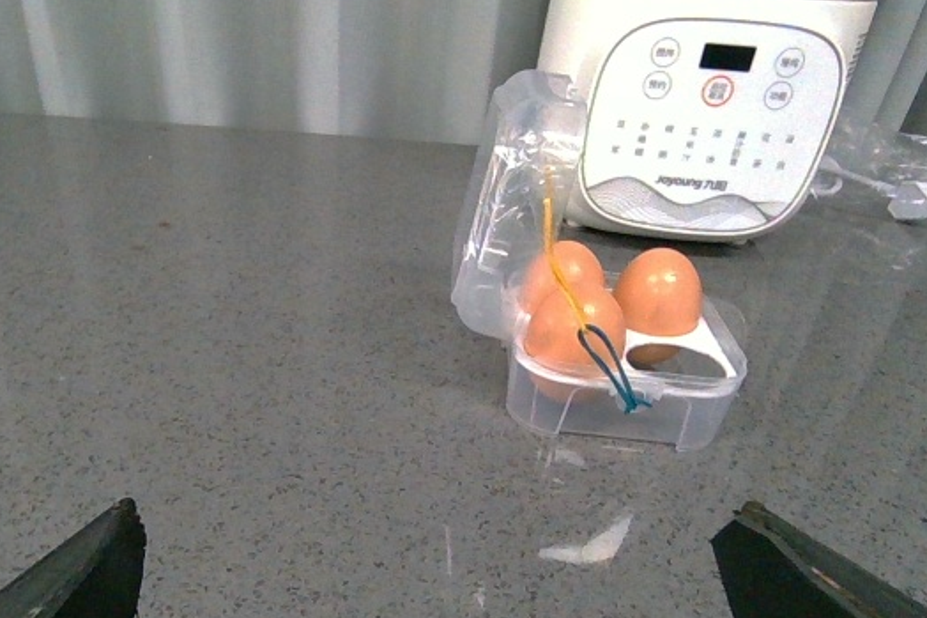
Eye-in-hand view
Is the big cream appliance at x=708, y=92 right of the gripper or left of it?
Right.
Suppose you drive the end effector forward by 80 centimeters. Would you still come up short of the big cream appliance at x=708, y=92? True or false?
False.
